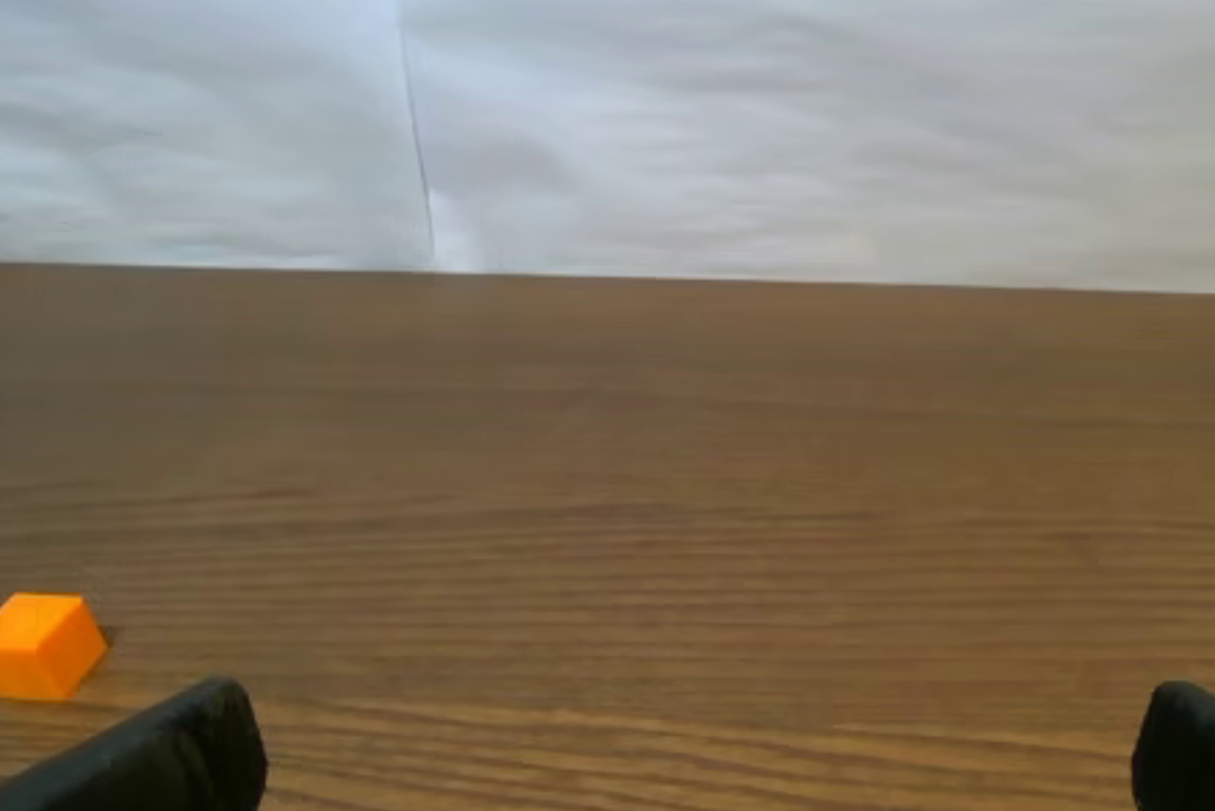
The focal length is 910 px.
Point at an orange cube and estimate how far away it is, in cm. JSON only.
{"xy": [40, 646], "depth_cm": 30.7}
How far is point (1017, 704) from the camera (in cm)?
31.6
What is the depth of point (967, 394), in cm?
49.5
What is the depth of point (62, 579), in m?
0.372
